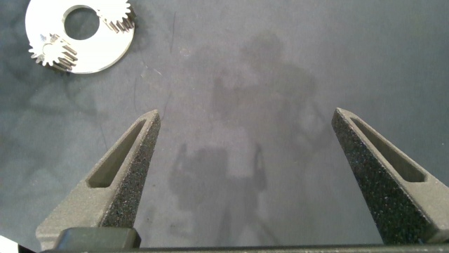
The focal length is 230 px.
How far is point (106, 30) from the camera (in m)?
0.309
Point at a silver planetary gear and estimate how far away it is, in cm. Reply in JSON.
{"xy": [53, 53], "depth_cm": 27.5}
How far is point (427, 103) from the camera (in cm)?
35.0
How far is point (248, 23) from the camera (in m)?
0.336
